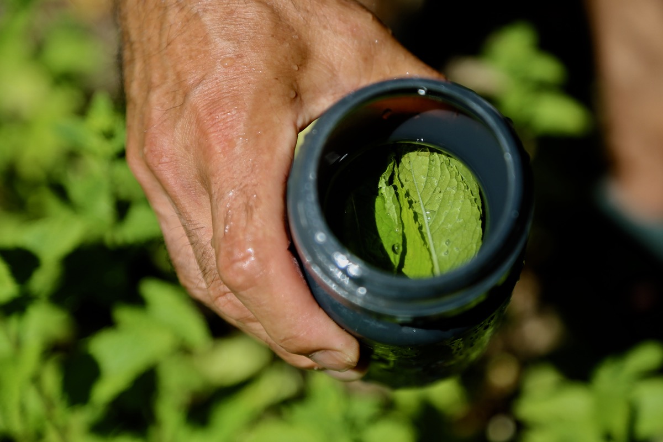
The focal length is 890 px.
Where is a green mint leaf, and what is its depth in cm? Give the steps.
Position in the image: (427, 212)
Edge pixels: (418, 146), (437, 274)
Size in pixels = sqrt((437 - 418)^2 + (274 - 146)^2) = 129 px
Actual size ≈ 4.1 cm
Distance = focal length * actual size / size in pixels = 890 * 4.1 / 129 = 28.3 cm
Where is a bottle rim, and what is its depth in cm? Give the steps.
Position in the image: (382, 282)
Edge pixels: (299, 252), (530, 177)
Size in pixels = sqrt((530 - 299)^2 + (252 - 177)^2) = 243 px
Actual size ≈ 7.1 cm
Distance = focal length * actual size / size in pixels = 890 * 7.1 / 243 = 26.0 cm
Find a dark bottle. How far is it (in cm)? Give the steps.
Position in the image: (401, 301)
Edge pixels: (406, 78), (420, 383)
Size in pixels = sqrt((420 - 406)^2 + (383 - 78)^2) = 305 px
Actual size ≈ 9.4 cm
Distance = focal length * actual size / size in pixels = 890 * 9.4 / 305 = 27.4 cm
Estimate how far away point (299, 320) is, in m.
0.293
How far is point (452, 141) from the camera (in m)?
0.292
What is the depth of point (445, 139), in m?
0.293
